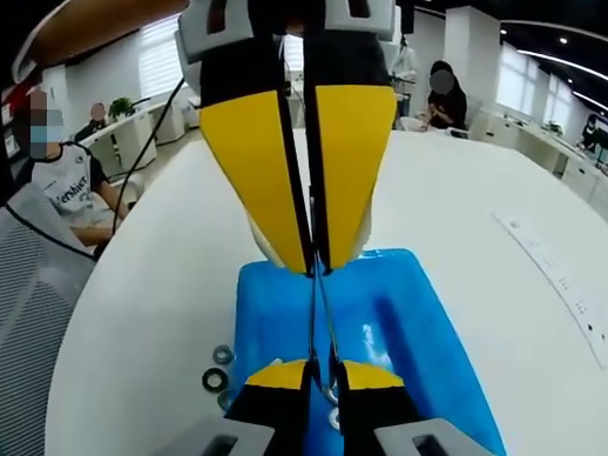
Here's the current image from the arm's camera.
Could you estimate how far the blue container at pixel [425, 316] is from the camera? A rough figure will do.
136 mm

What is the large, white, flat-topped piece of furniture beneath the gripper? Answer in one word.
Table

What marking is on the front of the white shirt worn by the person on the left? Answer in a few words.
Dark lettering

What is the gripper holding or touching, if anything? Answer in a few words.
A thin metal tool, like tweezers

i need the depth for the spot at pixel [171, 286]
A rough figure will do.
214 mm

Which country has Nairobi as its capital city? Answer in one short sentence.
Nairobi is the capital of Kenya.

